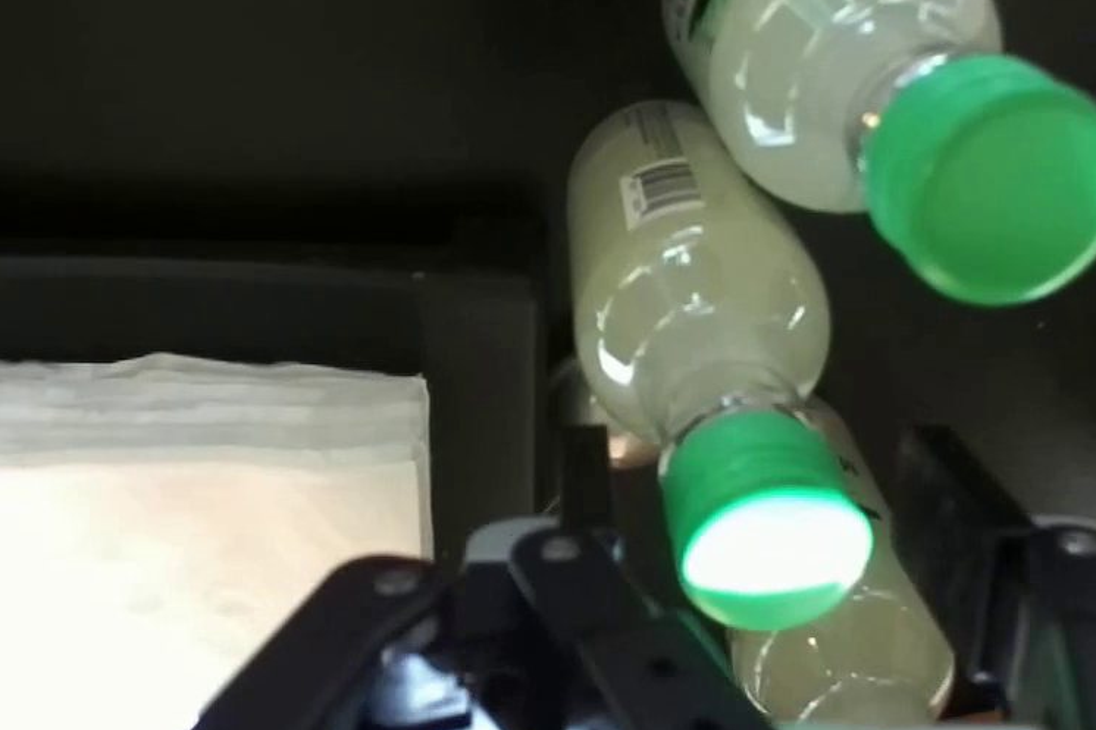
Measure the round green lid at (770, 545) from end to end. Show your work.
Actual span ~ 3.0 cm
Endpoints: (708, 420), (808, 620)
Span in pixels = sqrt((808 - 708)**2 + (620 - 420)**2) = 224 px
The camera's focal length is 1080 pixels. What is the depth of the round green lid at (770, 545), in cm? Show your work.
Distance from the camera = focal length * actual span / span in pixels = 1080 * 3.0 / 224 = 14.5 cm
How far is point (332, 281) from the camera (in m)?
0.253
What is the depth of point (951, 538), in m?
0.150
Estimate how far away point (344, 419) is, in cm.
24.2
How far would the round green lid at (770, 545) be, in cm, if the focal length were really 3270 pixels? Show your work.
Distance from the camera = focal length * actual span / span in pixels = 3270 * 3.0 / 224 = 43.8 cm
